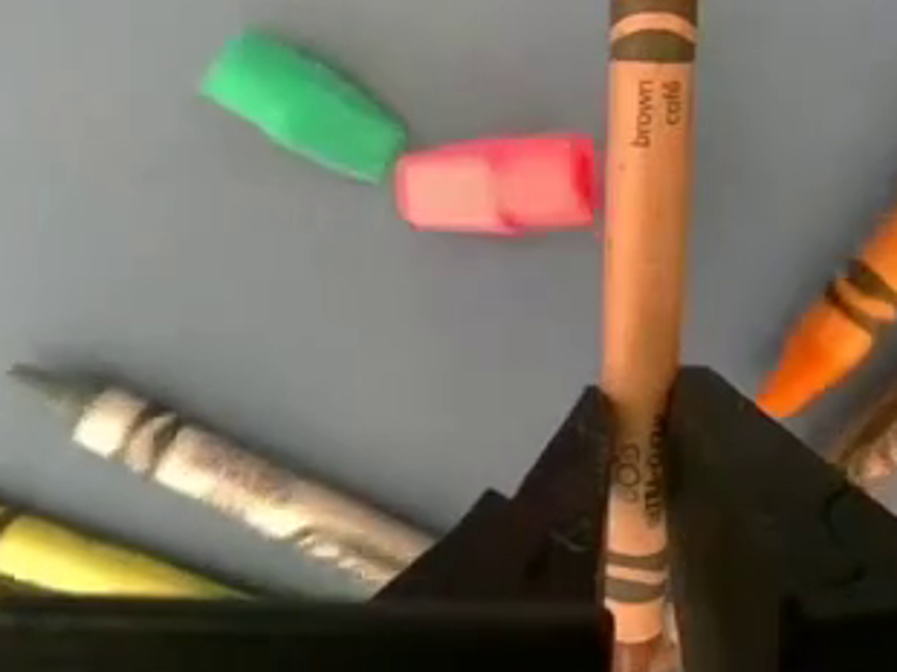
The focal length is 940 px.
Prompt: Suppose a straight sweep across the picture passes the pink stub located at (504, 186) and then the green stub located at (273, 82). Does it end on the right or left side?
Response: left

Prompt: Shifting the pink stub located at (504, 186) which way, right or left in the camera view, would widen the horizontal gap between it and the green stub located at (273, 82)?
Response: right

